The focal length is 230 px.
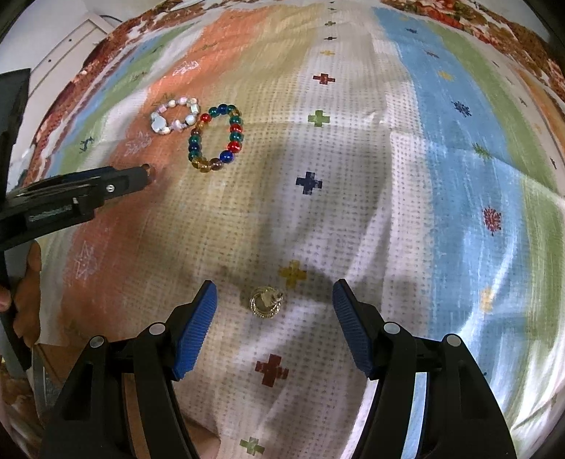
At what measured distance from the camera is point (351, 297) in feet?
0.31

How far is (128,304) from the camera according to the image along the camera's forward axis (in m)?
0.13

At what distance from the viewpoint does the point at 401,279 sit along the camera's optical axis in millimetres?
111

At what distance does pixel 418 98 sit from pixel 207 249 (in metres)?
0.21

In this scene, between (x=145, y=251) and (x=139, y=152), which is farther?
(x=139, y=152)

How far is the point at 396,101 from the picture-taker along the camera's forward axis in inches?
5.82

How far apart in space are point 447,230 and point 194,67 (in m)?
0.33

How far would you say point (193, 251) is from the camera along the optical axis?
0.14m

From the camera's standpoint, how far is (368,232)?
0.12m

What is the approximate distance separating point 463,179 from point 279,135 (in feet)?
0.47

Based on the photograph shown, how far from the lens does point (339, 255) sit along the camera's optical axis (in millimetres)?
122

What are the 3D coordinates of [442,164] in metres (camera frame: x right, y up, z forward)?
(0.116, 0.047, 0.127)

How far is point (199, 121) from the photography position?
17.5 cm

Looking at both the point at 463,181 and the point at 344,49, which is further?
the point at 344,49

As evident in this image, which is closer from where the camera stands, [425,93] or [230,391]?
[230,391]

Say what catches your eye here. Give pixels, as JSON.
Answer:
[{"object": "small ornate gold ring", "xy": [266, 302]}]

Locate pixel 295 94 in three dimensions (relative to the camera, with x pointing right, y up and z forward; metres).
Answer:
(0.011, 0.115, 0.167)

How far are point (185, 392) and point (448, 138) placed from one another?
26.6 centimetres
